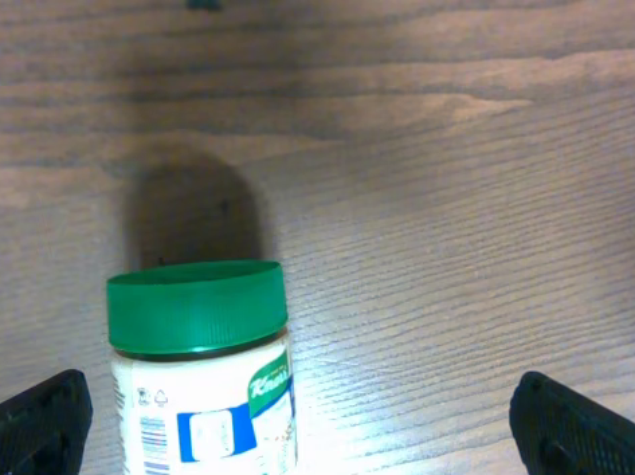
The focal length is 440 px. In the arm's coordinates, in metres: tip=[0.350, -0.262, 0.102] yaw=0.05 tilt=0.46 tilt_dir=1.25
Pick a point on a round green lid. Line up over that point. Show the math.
Round green lid: pixel (193, 307)
Where the gripper would land: (268, 340)
Gap right in the picture ~ -0.023 m
Gap up in the picture ~ 0.011 m
Picture right, in the arm's axes = (cos(yaw), sin(yaw)) = (cos(0.05), sin(0.05)) = (0.999, 0.050)
Picture up, in the arm's axes = (-sin(yaw), cos(yaw)) = (-0.050, 0.999)
Move = gap right * picture right + gap up * picture up = -0.023 * (0.999, 0.050) + 0.011 * (-0.050, 0.999) = (-0.024, 0.010) m
Goal = tip + move = (0.350, -0.262) + (-0.024, 0.010) = (0.326, -0.252) m
Distance to move = sqrt((-0.024)**2 + 0.010**2) = 0.026 m
Lined up already (within 0.02 m)? 0.026 >= 0.02, so no
